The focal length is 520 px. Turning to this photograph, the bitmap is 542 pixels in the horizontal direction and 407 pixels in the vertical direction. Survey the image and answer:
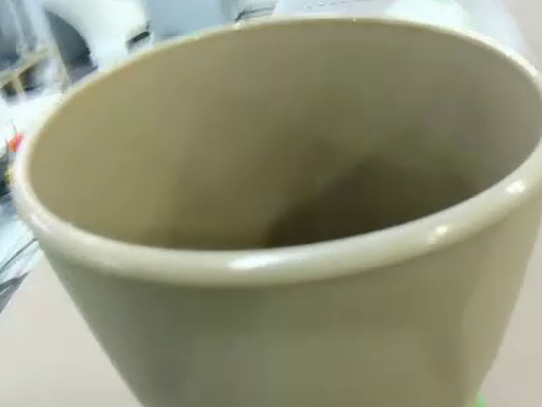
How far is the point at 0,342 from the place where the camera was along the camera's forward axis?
347mm

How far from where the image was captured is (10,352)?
0.34m

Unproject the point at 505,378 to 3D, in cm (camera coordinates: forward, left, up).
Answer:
(22.4, -11.2, -8.4)

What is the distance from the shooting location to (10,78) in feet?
9.12

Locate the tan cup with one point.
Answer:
[287,293]

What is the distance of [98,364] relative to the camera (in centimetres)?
30.5

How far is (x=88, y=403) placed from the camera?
0.921ft

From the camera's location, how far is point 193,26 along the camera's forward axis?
3.88m

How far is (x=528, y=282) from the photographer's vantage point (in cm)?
26.9

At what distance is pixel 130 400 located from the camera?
0.28 m
